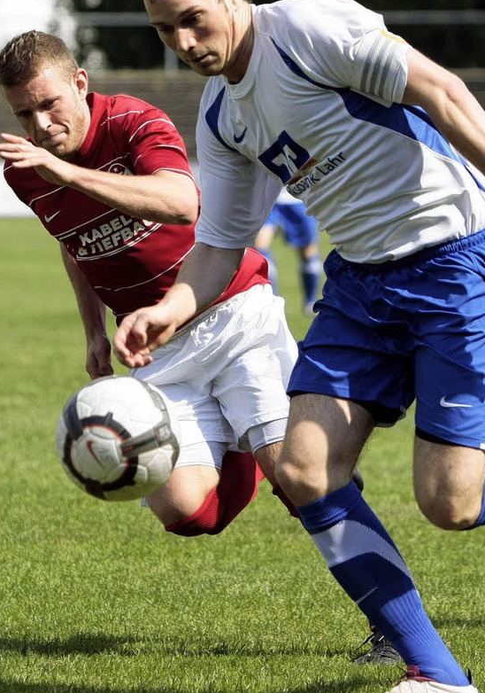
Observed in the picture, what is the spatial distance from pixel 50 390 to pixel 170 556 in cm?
886

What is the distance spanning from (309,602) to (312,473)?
2.81 metres

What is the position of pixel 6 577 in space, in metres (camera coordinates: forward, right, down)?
(11.26, -1.00, 0.98)

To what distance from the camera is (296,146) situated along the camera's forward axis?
7.94m

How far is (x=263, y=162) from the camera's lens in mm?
8231

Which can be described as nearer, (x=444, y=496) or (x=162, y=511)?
(x=444, y=496)

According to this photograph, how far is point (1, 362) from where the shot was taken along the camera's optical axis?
78.0ft

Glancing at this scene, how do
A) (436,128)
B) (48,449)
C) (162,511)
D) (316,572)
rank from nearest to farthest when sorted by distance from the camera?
(436,128) < (162,511) < (316,572) < (48,449)

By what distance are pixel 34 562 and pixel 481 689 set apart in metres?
3.75

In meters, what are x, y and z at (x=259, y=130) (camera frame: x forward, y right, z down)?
(8.07, 0.05, -0.66)

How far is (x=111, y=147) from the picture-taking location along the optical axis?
9772 millimetres

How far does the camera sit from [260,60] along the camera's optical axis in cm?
789

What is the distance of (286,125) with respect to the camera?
7.89 m

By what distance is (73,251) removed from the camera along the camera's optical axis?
33.1 ft

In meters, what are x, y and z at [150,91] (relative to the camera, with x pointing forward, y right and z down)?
(64.85, -2.27, -6.23)

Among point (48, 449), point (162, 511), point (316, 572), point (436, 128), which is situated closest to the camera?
point (436, 128)

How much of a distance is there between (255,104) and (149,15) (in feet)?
1.52

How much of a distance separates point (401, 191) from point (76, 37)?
7036 centimetres

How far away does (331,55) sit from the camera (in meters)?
7.56

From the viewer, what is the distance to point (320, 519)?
802cm

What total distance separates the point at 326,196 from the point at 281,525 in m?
5.51

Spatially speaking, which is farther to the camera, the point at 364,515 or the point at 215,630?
the point at 215,630
